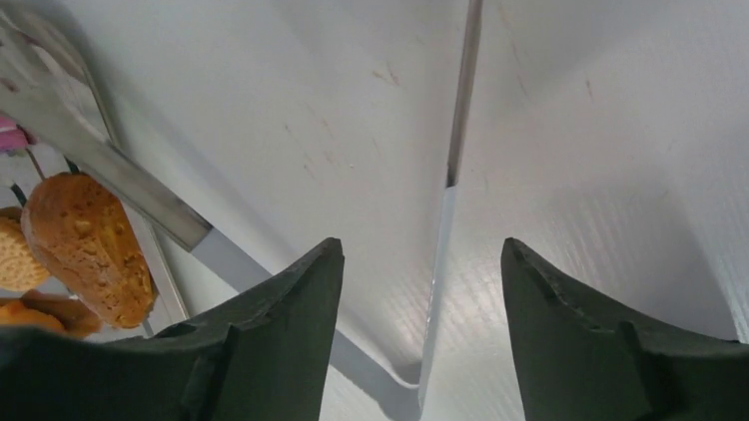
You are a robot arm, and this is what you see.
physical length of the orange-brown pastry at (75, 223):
0.085 m
